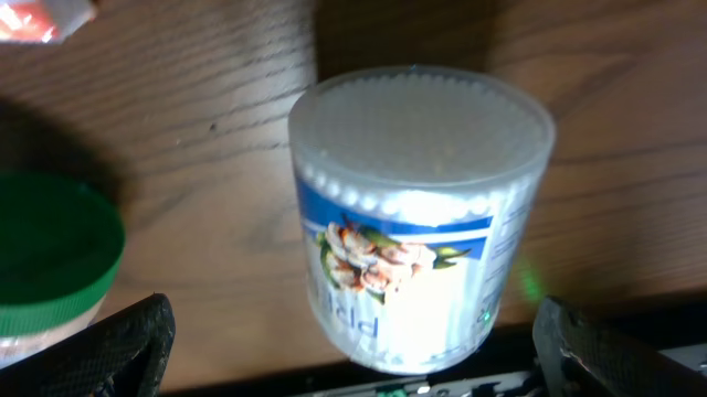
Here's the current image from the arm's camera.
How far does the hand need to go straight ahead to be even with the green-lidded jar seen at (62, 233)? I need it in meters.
roughly 0.053 m
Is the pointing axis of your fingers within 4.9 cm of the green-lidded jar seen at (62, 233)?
no
